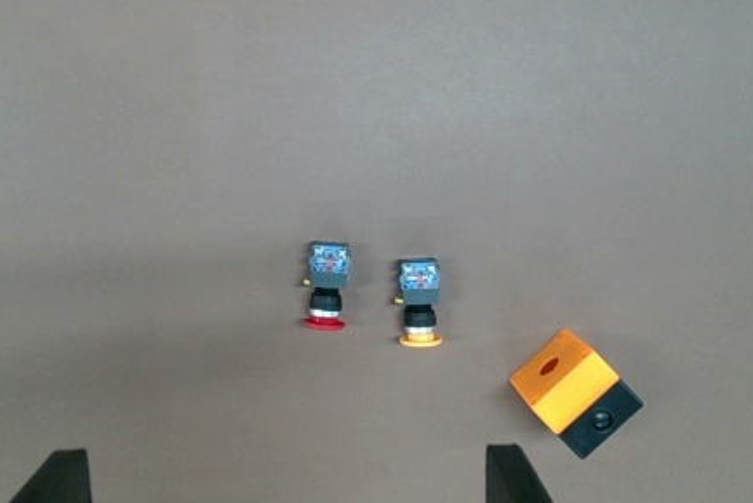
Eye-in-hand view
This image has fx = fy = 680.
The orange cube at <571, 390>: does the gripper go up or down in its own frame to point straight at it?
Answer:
Down
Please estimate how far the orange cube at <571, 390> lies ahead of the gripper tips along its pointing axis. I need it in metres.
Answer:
~0.375 metres
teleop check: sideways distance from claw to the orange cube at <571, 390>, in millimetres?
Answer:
Right 211 millimetres
